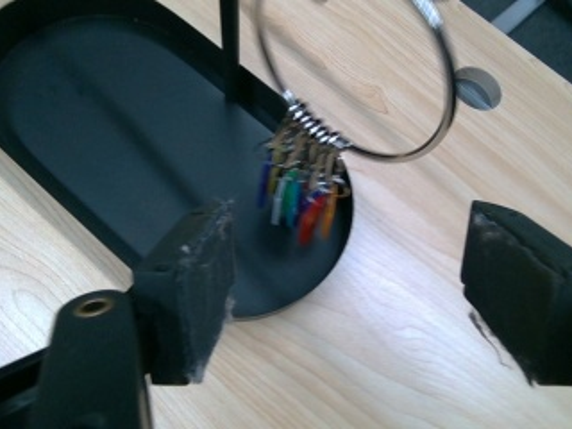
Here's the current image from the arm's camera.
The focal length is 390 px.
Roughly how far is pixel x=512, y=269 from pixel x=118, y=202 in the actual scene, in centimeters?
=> 26.0 cm
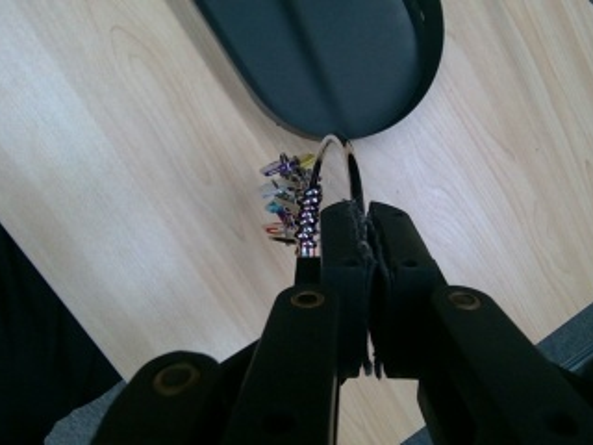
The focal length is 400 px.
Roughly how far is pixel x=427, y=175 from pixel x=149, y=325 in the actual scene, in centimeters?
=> 25.1 cm
